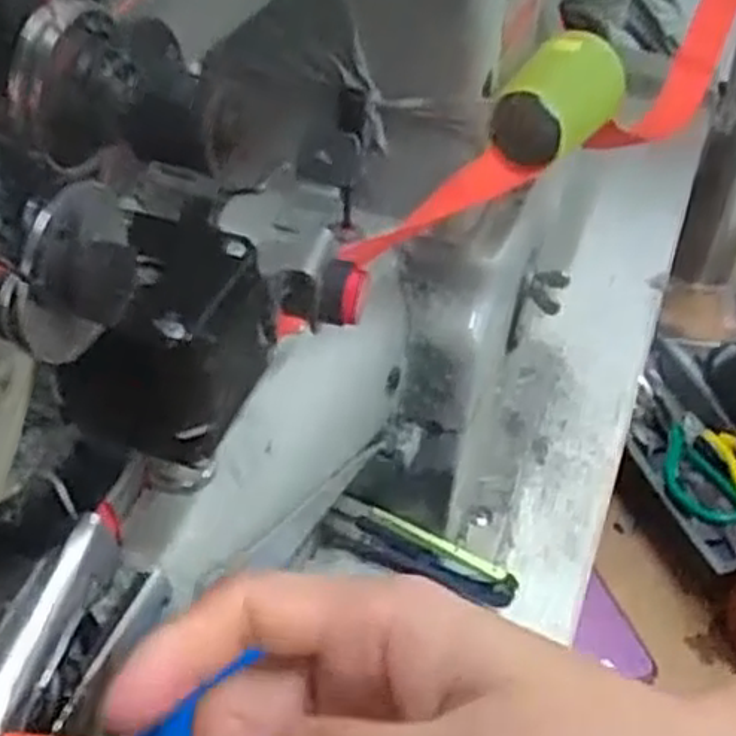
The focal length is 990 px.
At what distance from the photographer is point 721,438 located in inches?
33.72

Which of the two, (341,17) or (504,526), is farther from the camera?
(504,526)

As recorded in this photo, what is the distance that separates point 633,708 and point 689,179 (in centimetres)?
63.0

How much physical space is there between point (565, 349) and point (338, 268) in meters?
0.395

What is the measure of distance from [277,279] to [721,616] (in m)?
0.641

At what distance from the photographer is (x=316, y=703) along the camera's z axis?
252mm

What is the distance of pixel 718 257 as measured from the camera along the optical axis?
1.110 metres

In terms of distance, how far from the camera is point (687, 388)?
92.5 centimetres

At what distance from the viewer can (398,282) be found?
1.354 feet

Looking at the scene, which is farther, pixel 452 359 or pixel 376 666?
pixel 452 359

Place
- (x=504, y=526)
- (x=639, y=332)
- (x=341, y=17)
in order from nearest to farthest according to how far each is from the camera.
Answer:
(x=341, y=17) → (x=504, y=526) → (x=639, y=332)

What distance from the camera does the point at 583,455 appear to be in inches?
22.59

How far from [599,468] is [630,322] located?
5.80 inches

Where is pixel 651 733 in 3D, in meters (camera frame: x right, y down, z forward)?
(0.071, 0.091, 0.240)

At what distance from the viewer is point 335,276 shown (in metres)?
0.265

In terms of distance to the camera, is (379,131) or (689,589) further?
(689,589)

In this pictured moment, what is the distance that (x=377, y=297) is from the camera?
15.92 inches

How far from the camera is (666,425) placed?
35.36 inches

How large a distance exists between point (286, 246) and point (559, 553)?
310mm

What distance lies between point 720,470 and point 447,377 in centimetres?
53.6

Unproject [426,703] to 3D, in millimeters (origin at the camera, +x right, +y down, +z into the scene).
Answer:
(14, 81, 235)

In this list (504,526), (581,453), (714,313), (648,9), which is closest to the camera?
(504,526)

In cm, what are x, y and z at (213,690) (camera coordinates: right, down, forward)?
(-4.0, 8.3, 25.4)
